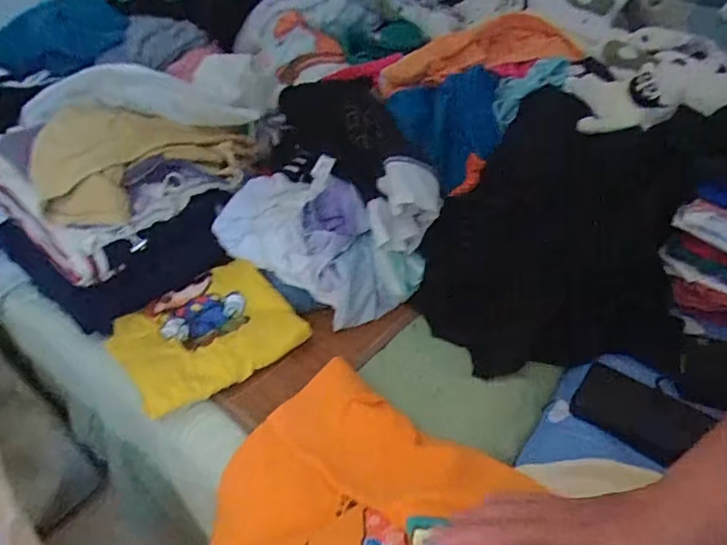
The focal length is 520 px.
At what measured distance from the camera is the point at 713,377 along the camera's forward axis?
579 mm

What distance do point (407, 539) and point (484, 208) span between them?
0.456m

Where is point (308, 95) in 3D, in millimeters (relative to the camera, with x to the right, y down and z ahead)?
(-82, -262, 763)

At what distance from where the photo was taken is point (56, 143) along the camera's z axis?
2.081 feet

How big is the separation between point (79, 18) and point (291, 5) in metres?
0.463

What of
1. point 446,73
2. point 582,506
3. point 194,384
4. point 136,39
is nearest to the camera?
point 582,506

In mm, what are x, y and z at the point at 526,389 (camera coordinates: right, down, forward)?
(183, 132, 581)

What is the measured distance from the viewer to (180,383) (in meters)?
0.609

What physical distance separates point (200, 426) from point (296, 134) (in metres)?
0.440

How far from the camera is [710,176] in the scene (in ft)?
2.227

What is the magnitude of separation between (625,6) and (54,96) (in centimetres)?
109.3

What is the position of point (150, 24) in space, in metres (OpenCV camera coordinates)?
(-0.471, -0.551, 1.145)

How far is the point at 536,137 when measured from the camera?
2.290ft

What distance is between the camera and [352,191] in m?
0.655

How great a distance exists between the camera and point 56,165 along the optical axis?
25.19 inches

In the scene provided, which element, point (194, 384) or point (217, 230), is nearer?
point (194, 384)

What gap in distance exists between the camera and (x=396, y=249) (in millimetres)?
666

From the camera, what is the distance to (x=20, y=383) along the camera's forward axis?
2.930 ft

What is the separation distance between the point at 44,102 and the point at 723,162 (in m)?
0.939

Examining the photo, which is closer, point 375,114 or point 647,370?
point 647,370

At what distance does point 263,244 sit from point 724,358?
1.878 feet

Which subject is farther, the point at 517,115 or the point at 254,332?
the point at 517,115

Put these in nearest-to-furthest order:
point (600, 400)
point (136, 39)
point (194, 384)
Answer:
point (600, 400) → point (194, 384) → point (136, 39)
